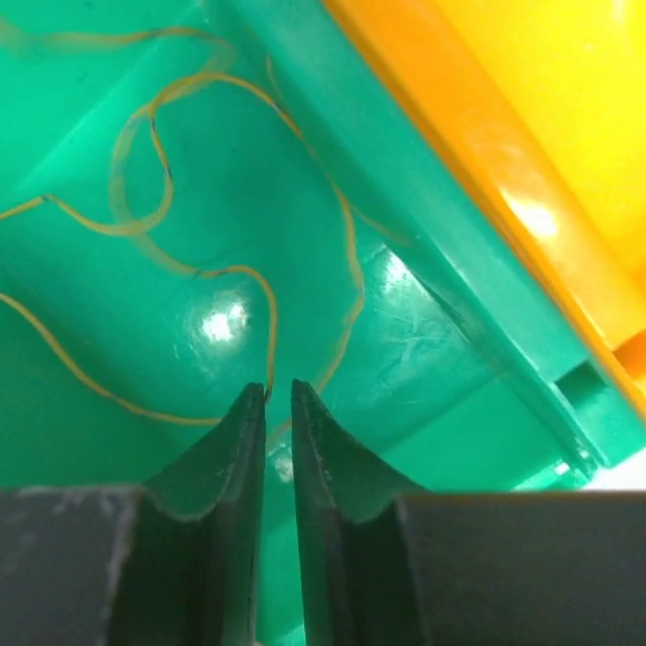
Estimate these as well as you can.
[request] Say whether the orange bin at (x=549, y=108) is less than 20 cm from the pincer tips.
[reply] yes
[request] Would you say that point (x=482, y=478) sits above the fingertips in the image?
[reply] no
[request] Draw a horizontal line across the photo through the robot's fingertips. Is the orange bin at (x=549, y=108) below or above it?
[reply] above
